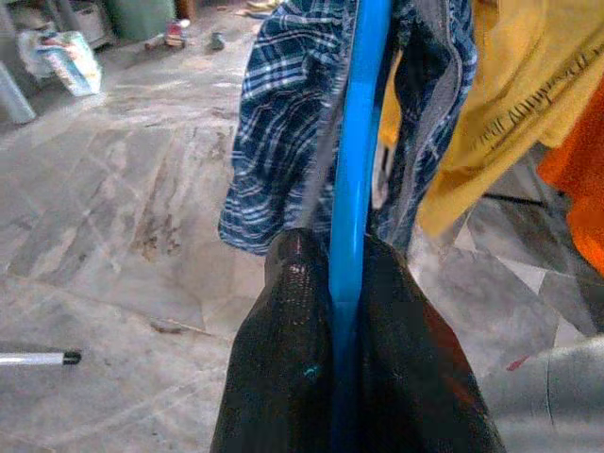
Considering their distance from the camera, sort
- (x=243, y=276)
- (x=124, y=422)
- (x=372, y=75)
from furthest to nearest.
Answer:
(x=243, y=276)
(x=124, y=422)
(x=372, y=75)

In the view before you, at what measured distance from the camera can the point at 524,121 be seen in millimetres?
585

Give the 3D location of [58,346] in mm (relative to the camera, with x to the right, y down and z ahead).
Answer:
(-550, 273, 853)

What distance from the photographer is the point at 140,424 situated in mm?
754

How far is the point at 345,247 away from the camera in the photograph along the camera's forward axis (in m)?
0.073

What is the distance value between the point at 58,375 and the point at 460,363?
977 mm

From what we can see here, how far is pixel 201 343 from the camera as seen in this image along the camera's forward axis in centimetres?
87.2

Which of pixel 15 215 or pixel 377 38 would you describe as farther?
pixel 15 215

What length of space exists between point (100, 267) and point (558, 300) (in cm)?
119.2

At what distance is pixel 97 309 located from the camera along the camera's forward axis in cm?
92.0

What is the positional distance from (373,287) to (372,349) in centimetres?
1.2

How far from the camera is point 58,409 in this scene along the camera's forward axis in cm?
76.8

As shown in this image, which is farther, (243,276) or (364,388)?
(243,276)

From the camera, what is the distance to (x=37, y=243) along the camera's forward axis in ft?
3.466

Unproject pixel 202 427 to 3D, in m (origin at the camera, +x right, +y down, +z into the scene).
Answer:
(-0.203, 0.400, 0.755)

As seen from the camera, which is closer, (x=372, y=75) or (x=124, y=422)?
(x=372, y=75)

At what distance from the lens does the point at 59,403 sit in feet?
2.542

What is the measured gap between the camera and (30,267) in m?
1.001

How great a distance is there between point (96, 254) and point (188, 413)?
0.517m

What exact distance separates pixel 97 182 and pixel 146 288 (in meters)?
0.499

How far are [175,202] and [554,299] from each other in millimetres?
1100

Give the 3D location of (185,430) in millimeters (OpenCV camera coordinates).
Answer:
(-234, 405, 750)

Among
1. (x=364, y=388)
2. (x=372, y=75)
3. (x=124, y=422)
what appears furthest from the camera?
(x=124, y=422)
